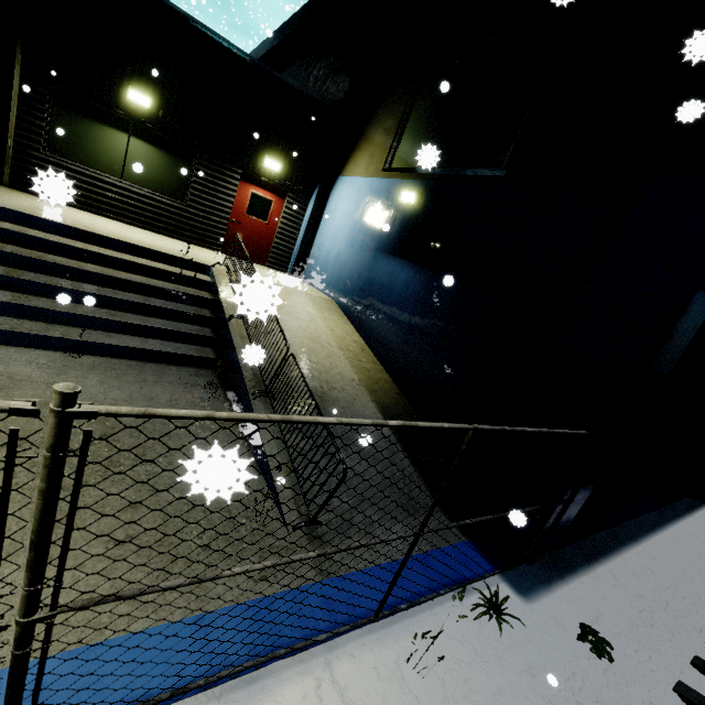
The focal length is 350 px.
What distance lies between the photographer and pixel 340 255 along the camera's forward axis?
10445 millimetres

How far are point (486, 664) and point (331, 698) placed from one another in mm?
1580

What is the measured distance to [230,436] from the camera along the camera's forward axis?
4.98m

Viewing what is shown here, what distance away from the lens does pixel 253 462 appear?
4.66 meters

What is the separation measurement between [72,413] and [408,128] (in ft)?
33.0

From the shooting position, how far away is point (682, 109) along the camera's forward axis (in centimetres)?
258

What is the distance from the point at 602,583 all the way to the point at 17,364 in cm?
867

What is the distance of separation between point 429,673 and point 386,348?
235 inches

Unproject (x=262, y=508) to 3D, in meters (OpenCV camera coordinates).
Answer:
(-1.01, 1.76, 3.97)

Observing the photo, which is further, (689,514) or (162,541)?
(689,514)

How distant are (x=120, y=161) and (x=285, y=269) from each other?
5.18 m

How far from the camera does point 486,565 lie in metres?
4.45

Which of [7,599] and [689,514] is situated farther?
[689,514]

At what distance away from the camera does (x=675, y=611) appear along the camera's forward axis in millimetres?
4973

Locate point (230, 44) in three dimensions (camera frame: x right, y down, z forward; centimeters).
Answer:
(-301, -762, 873)

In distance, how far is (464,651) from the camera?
3.27 metres

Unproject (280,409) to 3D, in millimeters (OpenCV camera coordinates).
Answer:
(-1089, 856, 5320)

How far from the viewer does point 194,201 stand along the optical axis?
32.6ft

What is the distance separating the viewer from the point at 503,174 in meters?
6.38

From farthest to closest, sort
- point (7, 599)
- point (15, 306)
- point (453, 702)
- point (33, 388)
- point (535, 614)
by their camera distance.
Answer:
point (15, 306), point (33, 388), point (535, 614), point (453, 702), point (7, 599)

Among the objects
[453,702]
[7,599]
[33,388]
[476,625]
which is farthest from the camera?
[33,388]

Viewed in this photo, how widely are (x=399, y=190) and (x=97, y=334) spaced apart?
7.14 metres

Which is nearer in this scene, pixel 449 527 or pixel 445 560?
pixel 449 527
